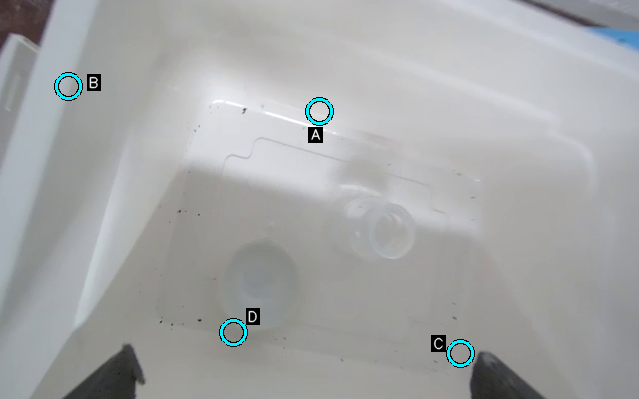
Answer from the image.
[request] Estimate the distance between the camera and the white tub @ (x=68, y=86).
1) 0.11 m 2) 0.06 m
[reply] 1)
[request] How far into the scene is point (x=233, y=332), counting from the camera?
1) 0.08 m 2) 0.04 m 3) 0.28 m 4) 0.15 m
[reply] 3)
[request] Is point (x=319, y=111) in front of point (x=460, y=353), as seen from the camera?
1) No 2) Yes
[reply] 2)
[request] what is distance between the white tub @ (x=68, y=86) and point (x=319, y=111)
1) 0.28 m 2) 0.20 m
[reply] 2)
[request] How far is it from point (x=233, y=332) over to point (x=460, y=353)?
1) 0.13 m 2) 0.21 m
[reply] 2)
